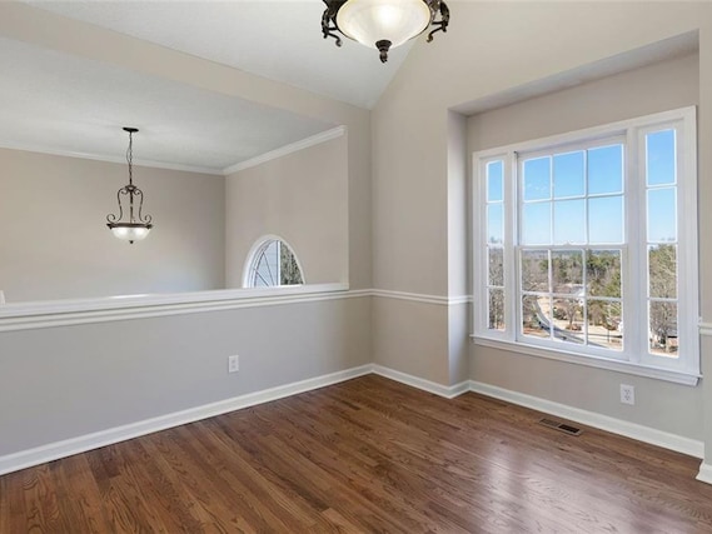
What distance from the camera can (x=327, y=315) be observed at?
13.1ft

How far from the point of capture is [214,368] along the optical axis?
10.7 feet

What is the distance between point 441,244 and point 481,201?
52cm

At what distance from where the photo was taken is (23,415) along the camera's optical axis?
2.48 metres

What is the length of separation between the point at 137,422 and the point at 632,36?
4082 millimetres

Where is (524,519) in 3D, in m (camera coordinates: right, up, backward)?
(0.81, -1.21, -1.95)

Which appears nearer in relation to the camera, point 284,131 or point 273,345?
point 273,345

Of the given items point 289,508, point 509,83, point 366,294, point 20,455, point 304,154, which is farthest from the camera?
point 304,154

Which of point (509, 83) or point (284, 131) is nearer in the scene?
point (509, 83)

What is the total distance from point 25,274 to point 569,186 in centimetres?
596

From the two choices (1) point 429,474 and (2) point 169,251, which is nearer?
(1) point 429,474

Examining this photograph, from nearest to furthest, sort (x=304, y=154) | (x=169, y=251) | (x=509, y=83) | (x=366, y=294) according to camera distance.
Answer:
(x=509, y=83) → (x=366, y=294) → (x=304, y=154) → (x=169, y=251)

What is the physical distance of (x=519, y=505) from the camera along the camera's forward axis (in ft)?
6.74

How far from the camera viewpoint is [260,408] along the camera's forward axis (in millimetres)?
3377

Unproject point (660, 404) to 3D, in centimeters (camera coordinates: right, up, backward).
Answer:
(197, -89, -263)

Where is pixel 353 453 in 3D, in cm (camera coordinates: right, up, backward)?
(-2, -119, -260)

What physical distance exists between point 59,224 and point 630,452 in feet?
20.6

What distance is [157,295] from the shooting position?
2976 millimetres

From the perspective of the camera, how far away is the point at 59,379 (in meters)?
2.60

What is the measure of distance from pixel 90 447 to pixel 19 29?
264cm

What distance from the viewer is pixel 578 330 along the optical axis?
3.06 metres

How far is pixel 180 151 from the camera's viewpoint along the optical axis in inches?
211

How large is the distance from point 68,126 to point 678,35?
5.15 metres
